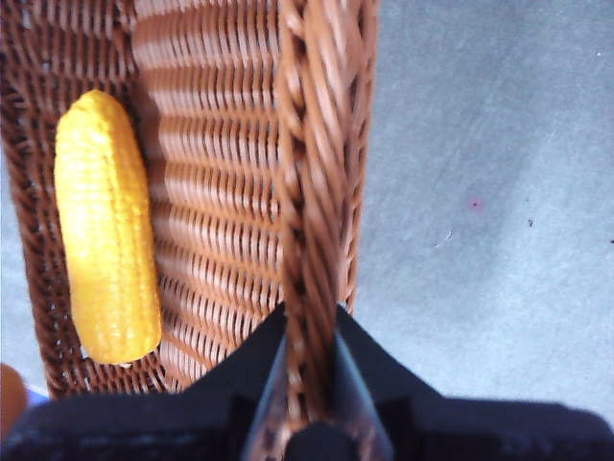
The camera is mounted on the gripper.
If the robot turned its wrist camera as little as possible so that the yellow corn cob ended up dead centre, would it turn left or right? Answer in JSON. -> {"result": "left"}
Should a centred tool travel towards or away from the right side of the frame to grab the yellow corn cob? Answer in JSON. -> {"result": "away from"}
